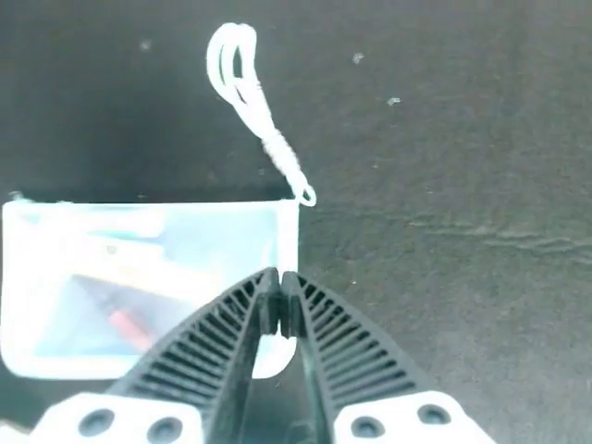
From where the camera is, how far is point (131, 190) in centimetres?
34.4

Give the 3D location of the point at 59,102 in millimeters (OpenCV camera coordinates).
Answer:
(-199, -97, 362)

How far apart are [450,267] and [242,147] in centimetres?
18.6

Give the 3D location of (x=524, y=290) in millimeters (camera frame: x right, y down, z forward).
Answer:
(173, 56, 314)

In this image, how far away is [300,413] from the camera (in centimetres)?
31.6

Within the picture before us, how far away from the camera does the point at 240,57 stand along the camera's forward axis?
354 mm

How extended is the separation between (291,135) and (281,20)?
0.101 metres

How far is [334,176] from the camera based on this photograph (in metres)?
0.332

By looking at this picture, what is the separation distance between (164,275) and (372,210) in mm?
171

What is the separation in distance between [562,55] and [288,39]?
0.221m

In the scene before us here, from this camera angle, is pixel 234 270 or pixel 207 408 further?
pixel 234 270

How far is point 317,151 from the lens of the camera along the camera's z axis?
0.335m

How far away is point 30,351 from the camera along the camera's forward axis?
328 millimetres

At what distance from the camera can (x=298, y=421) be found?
31.6cm

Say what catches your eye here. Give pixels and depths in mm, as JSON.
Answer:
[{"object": "pouch", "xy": [149, 250], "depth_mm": 335}]

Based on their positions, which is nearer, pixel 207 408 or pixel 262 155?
pixel 207 408

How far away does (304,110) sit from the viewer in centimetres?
34.0
